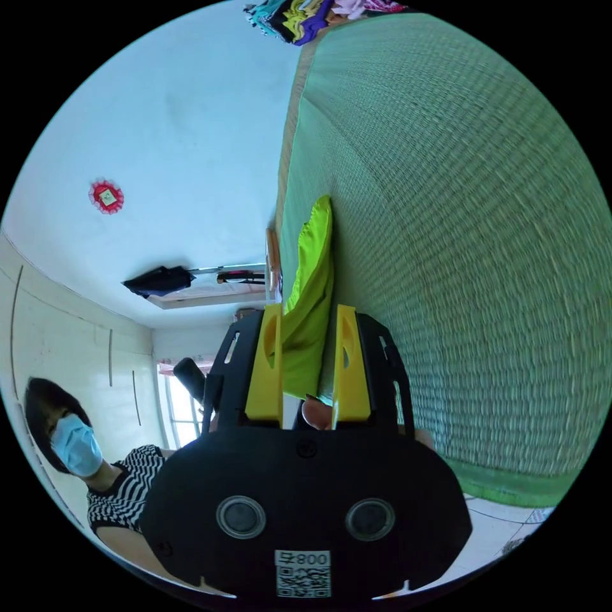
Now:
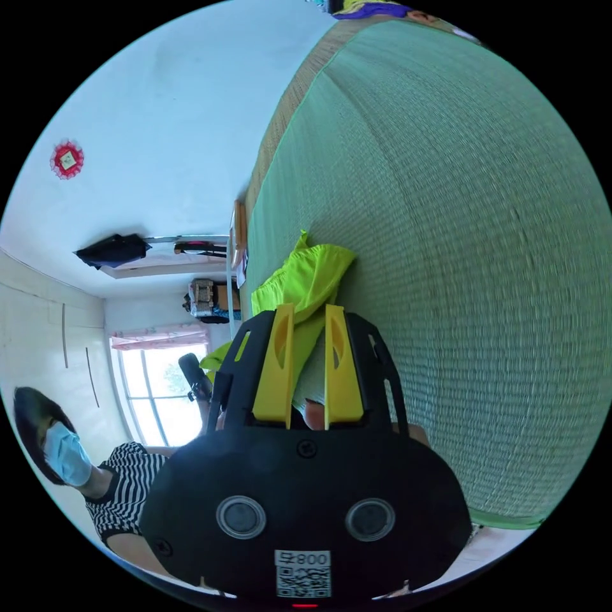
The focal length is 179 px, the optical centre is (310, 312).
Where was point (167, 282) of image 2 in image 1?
[213, 312]
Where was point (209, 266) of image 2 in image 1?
[251, 296]
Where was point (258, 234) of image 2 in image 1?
[287, 250]
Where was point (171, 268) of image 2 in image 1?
[216, 298]
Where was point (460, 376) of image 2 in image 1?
[439, 250]
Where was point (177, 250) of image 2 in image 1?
[219, 280]
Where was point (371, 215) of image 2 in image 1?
[344, 180]
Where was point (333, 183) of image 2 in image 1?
[323, 175]
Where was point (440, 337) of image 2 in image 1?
[407, 227]
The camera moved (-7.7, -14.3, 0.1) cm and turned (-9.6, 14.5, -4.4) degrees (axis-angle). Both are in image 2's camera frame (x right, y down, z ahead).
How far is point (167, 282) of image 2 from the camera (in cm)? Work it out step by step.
In image 1: (213, 312)
Lens distortion: too large to triangulate
Depth ≈ 312.9 cm
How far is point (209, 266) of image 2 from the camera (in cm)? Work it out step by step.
In image 1: (251, 296)
Lens distortion: too large to triangulate
Depth ≈ 311.9 cm
